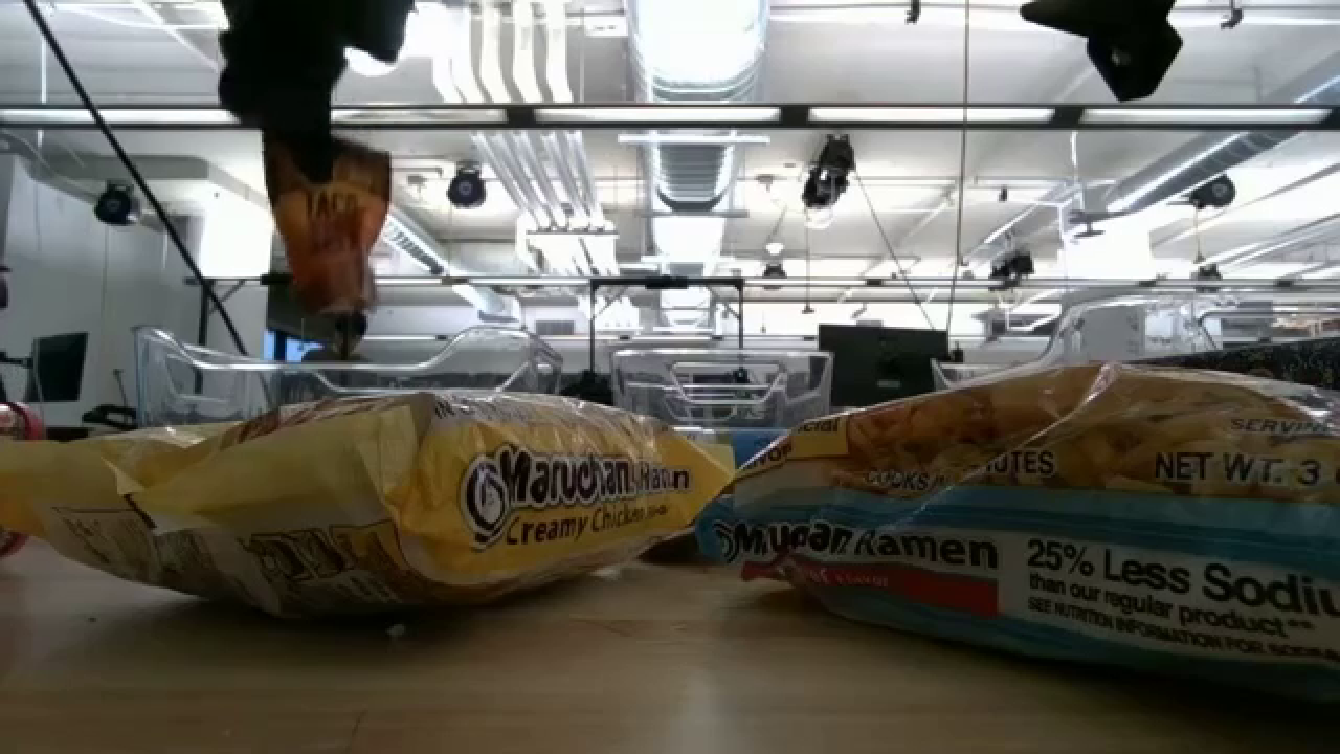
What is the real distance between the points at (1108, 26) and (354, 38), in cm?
48.8
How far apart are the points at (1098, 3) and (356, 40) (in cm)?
48.5
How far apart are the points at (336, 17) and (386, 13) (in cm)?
3.6
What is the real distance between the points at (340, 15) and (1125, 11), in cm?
48.8
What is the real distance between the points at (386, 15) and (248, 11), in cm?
10.4
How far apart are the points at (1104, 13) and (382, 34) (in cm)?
46.3
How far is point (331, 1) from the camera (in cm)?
38.0
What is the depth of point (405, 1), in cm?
47.4
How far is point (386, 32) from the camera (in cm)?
46.6
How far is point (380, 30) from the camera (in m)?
0.464
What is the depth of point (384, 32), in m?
0.466
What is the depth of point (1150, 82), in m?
0.436
